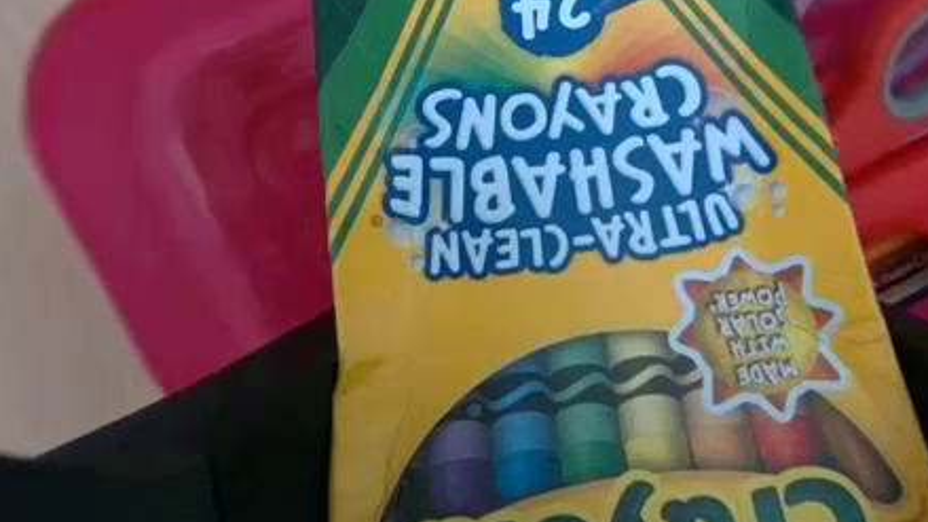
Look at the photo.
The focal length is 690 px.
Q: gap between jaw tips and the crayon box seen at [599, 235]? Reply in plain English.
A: The gap between the jaw tips and the crayon box seen at [599, 235] is about 1.0 inches.
